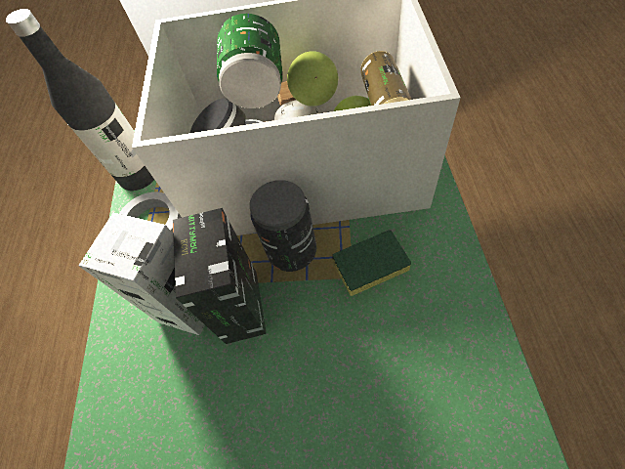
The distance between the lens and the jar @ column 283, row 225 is 0.485 metres.
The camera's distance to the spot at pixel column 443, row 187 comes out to 0.646 metres.
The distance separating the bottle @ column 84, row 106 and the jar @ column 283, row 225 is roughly 0.342 metres.
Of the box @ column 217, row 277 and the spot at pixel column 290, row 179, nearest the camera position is the box @ column 217, row 277.
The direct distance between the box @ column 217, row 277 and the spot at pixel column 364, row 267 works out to 0.232 metres.
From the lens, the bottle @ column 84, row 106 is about 0.554 metres away.
